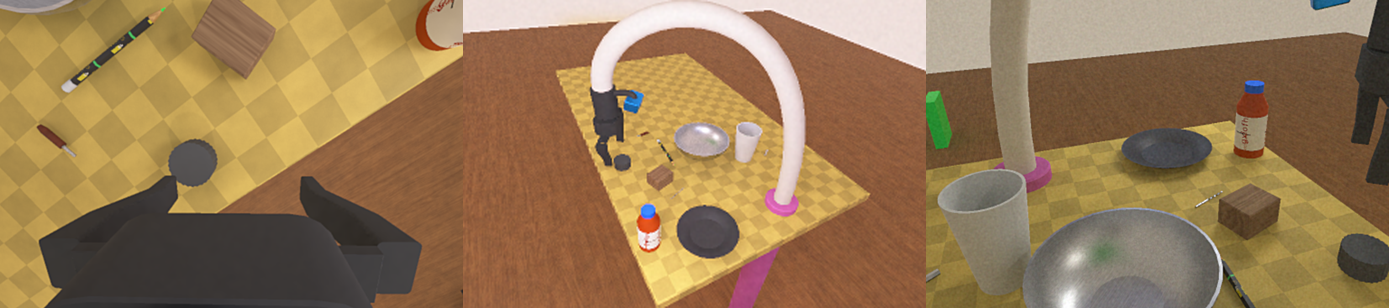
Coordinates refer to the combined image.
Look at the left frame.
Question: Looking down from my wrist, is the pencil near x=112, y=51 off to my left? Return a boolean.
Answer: true

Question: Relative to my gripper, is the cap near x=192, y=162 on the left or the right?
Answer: left

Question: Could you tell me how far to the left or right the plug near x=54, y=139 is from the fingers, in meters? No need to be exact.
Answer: left: 0.22 m

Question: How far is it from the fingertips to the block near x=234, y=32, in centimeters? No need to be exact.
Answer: ~14 cm

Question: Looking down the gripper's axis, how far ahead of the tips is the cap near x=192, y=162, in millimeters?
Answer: ~77 mm

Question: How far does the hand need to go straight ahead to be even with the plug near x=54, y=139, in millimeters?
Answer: ~99 mm

